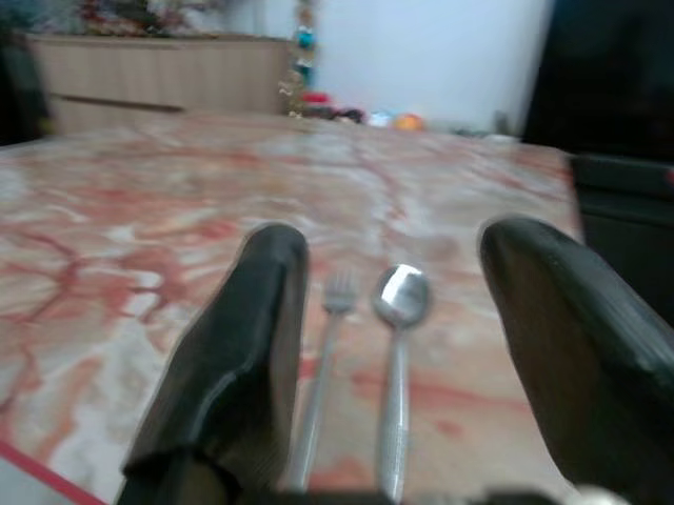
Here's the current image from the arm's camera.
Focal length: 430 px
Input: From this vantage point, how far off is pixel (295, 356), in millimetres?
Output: approximately 80 mm
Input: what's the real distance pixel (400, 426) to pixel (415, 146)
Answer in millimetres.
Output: approximately 658 mm
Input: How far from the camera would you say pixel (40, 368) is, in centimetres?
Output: approximately 25.7 cm
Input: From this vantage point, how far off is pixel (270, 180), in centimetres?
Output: approximately 58.3 cm
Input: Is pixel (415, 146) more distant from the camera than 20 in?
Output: yes
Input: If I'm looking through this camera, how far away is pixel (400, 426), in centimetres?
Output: approximately 22.2 cm
